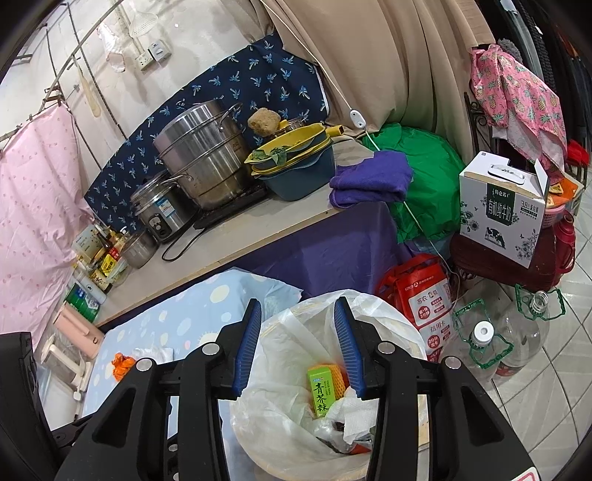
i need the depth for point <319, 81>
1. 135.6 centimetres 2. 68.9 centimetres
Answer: 2
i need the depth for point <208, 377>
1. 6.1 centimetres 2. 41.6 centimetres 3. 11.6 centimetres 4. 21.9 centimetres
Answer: 1
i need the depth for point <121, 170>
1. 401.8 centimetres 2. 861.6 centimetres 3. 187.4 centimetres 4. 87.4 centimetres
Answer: 4
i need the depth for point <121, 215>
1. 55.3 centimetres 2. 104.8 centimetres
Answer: 2
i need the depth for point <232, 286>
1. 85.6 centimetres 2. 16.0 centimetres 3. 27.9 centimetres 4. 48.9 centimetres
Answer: 4
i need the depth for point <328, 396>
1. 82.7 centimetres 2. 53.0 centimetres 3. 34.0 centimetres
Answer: 3
